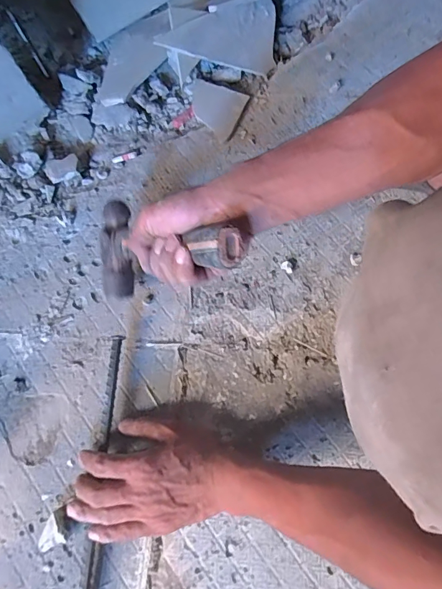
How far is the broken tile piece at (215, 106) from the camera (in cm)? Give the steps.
Edge pixels: (189, 87), (243, 112)
True span ≈ 9.2 cm
Apparent span = sqrt((243 - 189)^2 + (112 - 87)^2) = 60 px
Focal length ≈ 420 px
Distance from the camera = focal length * true span / apparent span = 420 * 9.2 / 60 = 64.4 cm
